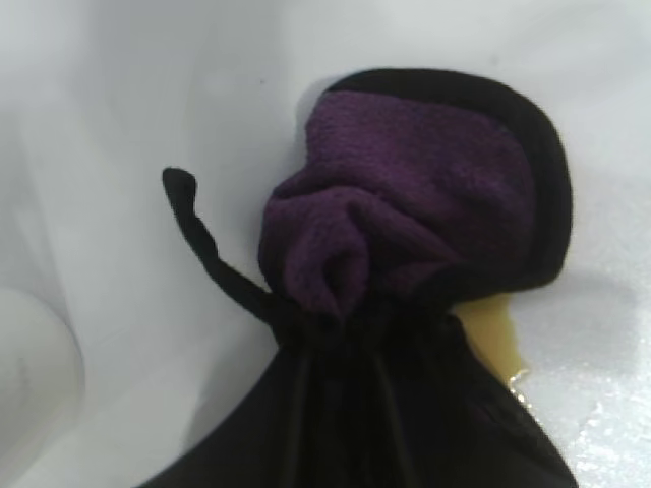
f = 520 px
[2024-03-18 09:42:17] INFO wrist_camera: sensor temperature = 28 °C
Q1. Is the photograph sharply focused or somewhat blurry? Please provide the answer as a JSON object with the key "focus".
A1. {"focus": "somewhat blurry"}

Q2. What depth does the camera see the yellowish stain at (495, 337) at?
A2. 5.8 inches.

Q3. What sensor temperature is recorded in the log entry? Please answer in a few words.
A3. 28 °C

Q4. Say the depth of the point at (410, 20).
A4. 5.7 inches.

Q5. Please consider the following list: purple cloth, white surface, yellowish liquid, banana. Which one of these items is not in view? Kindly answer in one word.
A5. Banana

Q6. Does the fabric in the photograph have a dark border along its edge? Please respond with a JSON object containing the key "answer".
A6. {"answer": "yes"}

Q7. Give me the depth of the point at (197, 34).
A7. 5.9 inches.

